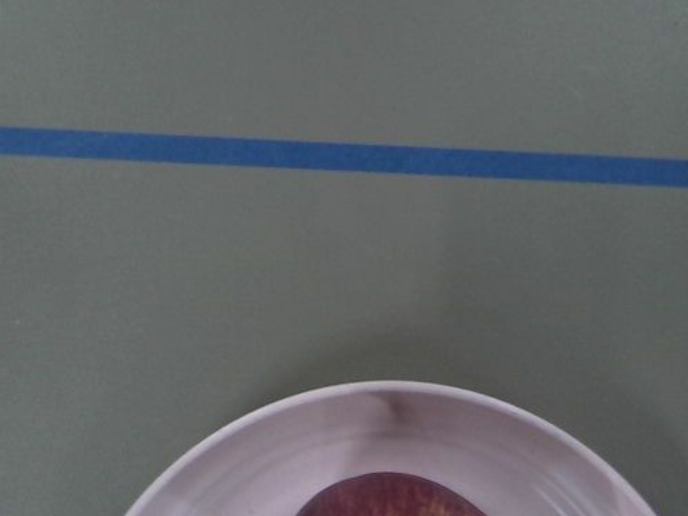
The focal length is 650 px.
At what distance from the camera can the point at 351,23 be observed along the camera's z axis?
0.707 feet

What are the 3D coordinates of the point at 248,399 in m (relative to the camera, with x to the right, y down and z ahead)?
(-0.031, 0.046, 0.213)

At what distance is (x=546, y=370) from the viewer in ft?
0.690

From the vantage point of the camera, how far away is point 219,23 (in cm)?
21.6

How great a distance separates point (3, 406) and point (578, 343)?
189 mm

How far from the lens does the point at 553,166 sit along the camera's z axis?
0.213 metres

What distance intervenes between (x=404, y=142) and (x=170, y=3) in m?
0.092

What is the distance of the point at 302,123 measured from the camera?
215 millimetres

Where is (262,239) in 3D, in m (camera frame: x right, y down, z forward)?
(-0.027, -0.006, 0.214)

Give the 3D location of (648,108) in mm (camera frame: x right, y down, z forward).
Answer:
(101, -50, 213)

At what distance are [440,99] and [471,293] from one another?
65mm

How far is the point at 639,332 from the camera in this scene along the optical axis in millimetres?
211

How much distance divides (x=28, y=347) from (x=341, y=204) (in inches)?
4.48

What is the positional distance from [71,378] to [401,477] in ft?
0.378

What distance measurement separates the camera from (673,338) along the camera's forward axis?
0.210 m

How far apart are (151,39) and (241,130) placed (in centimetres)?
4.4

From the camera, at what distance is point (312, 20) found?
21.6 centimetres

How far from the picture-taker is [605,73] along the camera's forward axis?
0.702 feet
